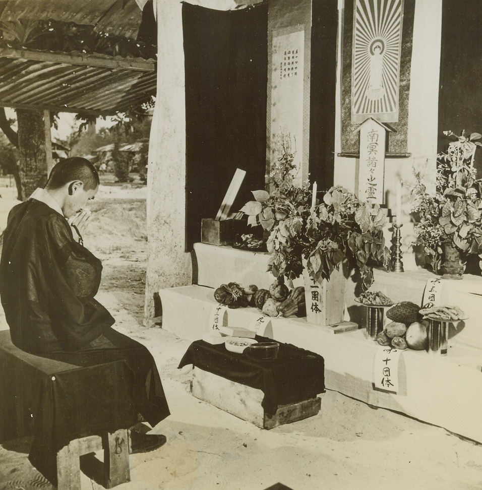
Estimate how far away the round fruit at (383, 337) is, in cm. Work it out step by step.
Endpoints: (378, 333), (388, 346)
Real size ≈ 10.1 cm
Size in the image = √((388 − 378)² + (346 − 333)²) = 16 px
Focal length ≈ 550 px
Distance from the camera = focal length × real size ÷ size in the image = 550 × 10.1 ÷ 16 = 347.2 cm
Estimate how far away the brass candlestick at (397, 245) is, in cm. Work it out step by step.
Endpoints: (397, 224), (397, 272)
Real size ≈ 35.1 cm
Size in the image = 272 − 224 = 48 px
Distance from the camera = focal length × real size ÷ size in the image = 550 × 35.1 ÷ 48 = 402.2 cm
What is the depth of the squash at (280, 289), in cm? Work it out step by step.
Endpoints: (279, 276), (279, 302)
Real size ≈ 19.4 cm
Size in the image = 302 − 276 = 26 px
Distance from the camera = focal length × real size ÷ size in the image = 550 × 19.4 ÷ 26 = 410.4 cm
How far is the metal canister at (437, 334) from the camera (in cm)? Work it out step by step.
Endpoints: (439, 319), (437, 353)
Real size ≈ 20.5 cm
Size in the image = √((439 − 437)² + (353 − 319)²) = 34 px
Distance from the camera = focal length × real size ÷ size in the image = 550 × 20.5 ÷ 34 = 331.6 cm
